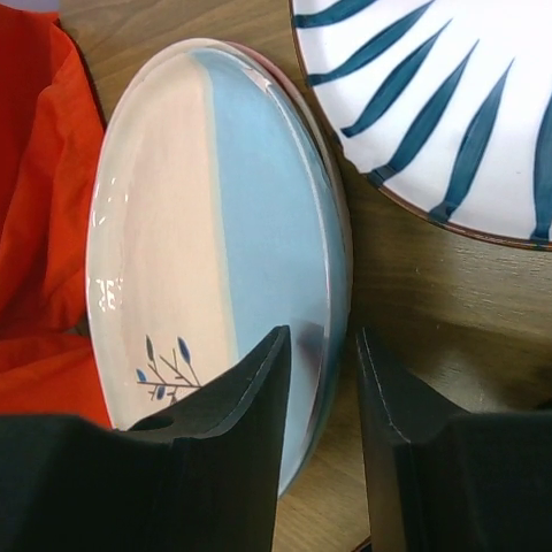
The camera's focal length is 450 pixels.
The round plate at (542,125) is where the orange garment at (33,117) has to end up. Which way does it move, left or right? right
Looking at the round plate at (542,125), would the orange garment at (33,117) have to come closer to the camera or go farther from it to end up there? closer
